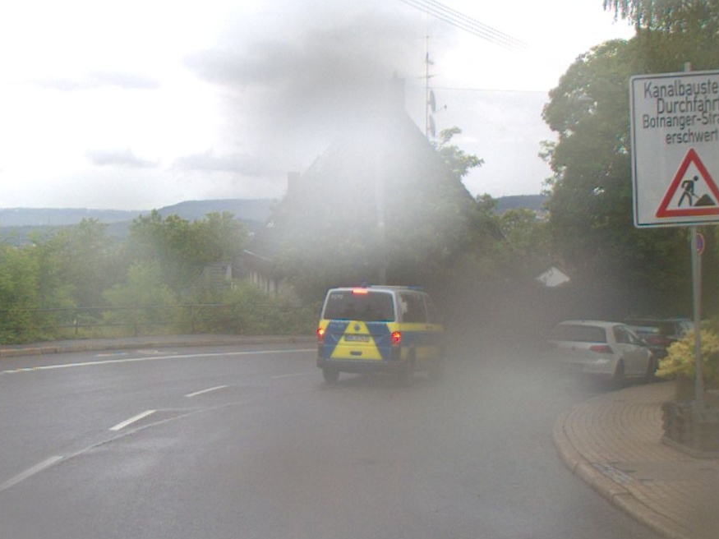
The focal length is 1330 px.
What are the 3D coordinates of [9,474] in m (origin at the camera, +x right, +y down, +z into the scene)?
(-3.33, 1.86, 12.31)

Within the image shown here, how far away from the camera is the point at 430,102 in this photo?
56111mm

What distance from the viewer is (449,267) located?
50.5 meters

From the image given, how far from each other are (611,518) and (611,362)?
1894 centimetres

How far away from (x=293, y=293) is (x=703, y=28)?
70.7 ft

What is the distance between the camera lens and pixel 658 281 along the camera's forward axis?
6058cm

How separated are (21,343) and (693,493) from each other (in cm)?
2323

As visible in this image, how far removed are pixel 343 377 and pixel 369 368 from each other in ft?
1.99

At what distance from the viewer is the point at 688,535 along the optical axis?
9.72m

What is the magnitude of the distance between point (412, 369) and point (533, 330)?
28.9 meters

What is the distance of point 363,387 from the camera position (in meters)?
27.5

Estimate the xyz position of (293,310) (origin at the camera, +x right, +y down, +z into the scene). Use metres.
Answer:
(-2.20, 1.29, 44.21)

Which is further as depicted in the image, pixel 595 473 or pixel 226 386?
pixel 226 386

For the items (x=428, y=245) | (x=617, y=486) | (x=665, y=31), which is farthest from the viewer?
(x=428, y=245)

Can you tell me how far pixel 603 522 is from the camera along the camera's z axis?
10747 millimetres

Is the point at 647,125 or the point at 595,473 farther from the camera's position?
the point at 647,125

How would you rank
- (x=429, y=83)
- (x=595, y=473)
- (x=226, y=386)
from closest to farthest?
(x=595, y=473), (x=226, y=386), (x=429, y=83)

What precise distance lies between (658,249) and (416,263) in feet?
51.7

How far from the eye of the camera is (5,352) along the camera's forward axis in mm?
30631

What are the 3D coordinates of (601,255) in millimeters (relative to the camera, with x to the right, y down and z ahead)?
(11214, -625, 63738)

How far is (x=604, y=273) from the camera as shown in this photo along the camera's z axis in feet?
208

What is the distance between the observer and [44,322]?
3454cm

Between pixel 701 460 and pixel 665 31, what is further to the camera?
pixel 665 31
